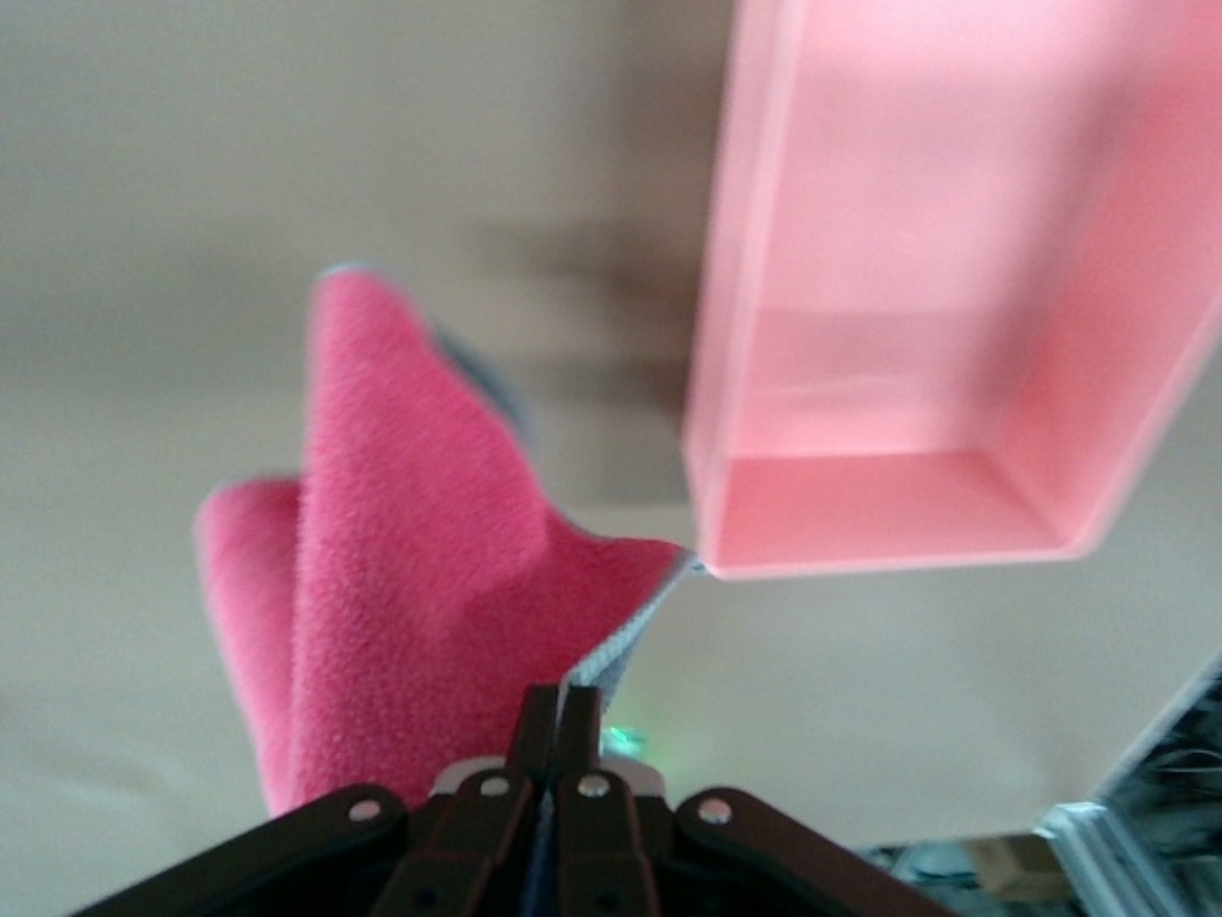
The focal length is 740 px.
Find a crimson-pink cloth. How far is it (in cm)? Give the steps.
Pixel: (392, 591)
Opposite edges: (245, 714), (505, 429)
Span in pixels = √((505 − 245)² + (714 − 429)²) = 386 px
Actual span ≈ 9.9 cm
Distance = focal length × actual span ÷ span in pixels = 740 × 9.9 ÷ 386 = 19.0 cm
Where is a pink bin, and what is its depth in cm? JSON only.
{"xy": [957, 333], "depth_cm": 45.8}
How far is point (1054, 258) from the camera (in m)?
0.43
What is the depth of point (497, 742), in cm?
15.7
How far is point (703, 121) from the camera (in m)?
0.37
